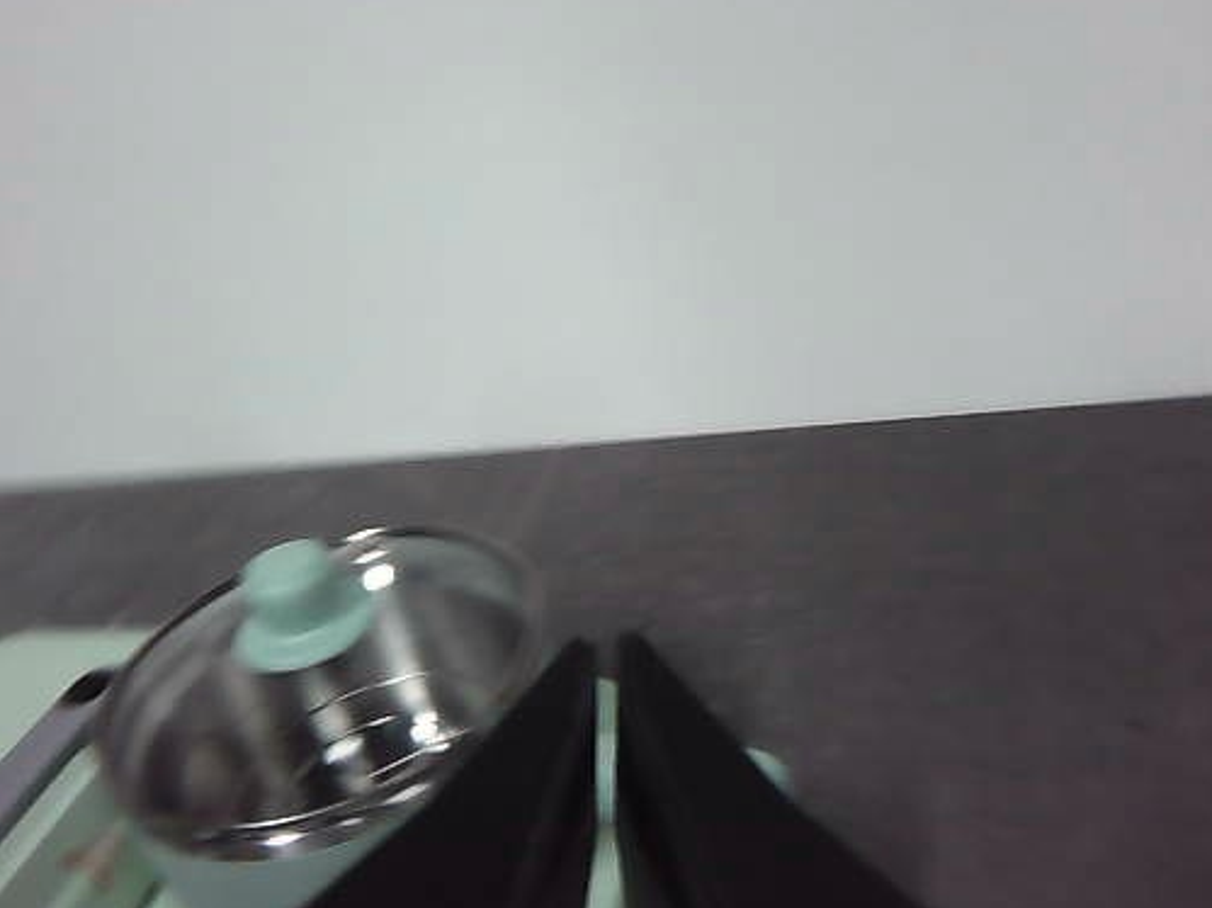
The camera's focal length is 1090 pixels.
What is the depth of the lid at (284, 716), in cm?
37.9
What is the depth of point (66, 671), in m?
0.523
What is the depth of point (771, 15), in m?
0.657
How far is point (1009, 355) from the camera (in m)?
0.722
